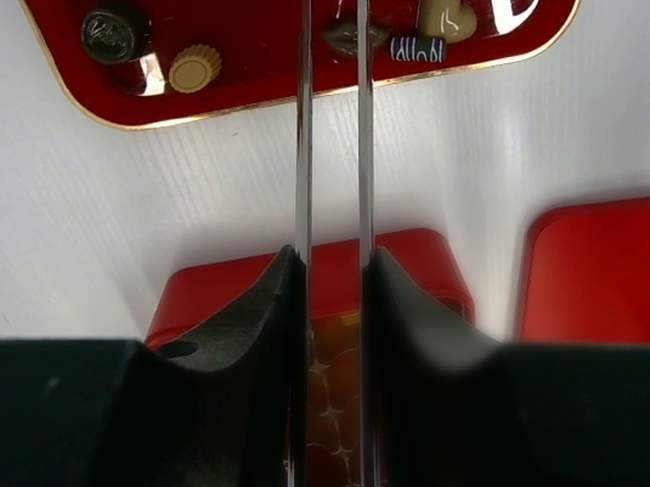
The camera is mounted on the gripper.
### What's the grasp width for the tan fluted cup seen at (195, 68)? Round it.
2 cm

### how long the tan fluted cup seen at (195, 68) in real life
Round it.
3 cm

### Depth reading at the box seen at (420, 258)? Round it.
27 cm

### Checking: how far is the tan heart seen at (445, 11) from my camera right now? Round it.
22 cm

